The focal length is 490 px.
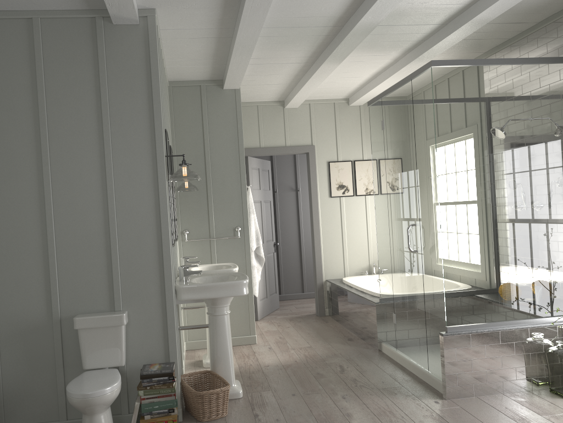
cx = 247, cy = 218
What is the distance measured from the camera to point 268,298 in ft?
21.6

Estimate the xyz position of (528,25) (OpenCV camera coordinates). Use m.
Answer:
(2.32, -1.60, 4.02)

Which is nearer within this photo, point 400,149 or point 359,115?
point 400,149

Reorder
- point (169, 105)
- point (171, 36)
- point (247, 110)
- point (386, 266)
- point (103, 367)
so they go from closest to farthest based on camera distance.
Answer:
point (103, 367), point (171, 36), point (386, 266), point (169, 105), point (247, 110)

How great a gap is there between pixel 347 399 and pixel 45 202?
2.49 meters

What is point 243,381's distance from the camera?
4006mm

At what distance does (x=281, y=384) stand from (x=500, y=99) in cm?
269

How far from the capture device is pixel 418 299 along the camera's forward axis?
12.6 ft

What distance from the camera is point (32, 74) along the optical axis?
318 cm

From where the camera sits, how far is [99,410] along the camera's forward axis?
9.16 ft

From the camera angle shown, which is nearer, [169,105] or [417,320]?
[417,320]

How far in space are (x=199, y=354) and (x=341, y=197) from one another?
2.76m

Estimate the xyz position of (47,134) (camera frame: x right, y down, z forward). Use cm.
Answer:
(-131, -55, 318)

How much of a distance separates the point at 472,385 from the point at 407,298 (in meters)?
0.84

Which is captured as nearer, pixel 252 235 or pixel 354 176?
pixel 252 235

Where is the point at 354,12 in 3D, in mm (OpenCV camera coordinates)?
(780, -1492, 3522)

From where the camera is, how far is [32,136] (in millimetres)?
3177

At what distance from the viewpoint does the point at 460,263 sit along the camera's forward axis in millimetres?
3425

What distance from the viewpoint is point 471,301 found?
3.44 metres

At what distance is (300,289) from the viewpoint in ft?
24.8

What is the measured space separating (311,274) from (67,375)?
4.90 metres

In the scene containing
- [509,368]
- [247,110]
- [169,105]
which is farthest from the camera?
[247,110]

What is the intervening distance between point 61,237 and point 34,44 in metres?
1.27
